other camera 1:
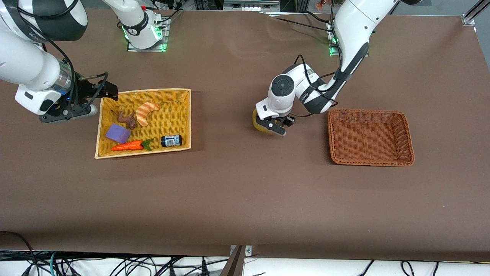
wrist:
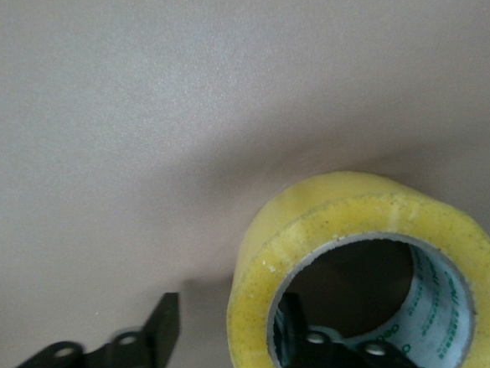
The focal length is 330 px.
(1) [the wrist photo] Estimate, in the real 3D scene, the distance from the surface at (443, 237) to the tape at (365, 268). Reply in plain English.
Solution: About 5.6 cm.
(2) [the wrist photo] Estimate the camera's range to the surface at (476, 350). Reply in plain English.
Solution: Around 11.6 cm.
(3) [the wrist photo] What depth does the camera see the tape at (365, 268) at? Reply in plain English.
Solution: It's roughly 15.7 cm from the lens.
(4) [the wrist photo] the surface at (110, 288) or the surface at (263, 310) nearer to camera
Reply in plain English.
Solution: The surface at (263, 310), I think.
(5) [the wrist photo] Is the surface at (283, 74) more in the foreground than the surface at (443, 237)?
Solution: No
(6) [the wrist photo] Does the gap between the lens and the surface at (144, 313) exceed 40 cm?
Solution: No
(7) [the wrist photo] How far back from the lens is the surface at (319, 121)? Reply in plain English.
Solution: The depth is 14.6 cm.
